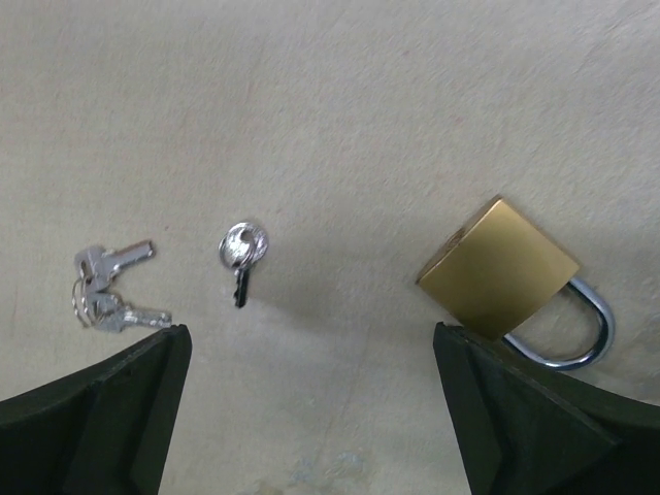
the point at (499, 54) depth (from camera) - 13 cm
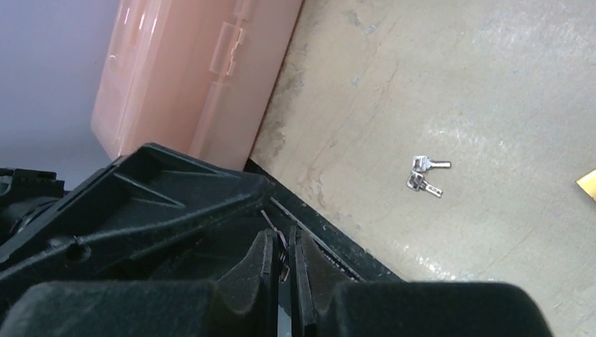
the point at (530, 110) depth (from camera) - 32 cm
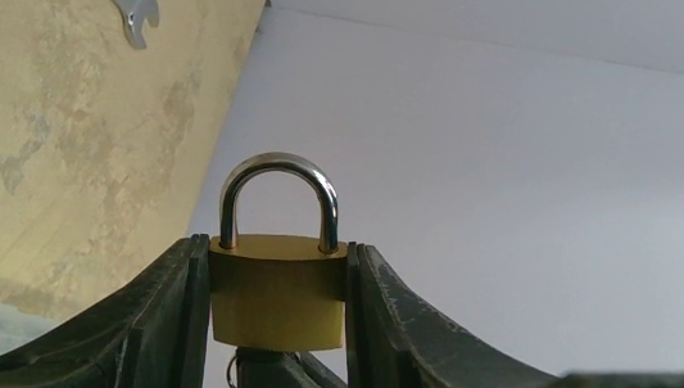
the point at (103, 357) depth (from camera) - 7 cm
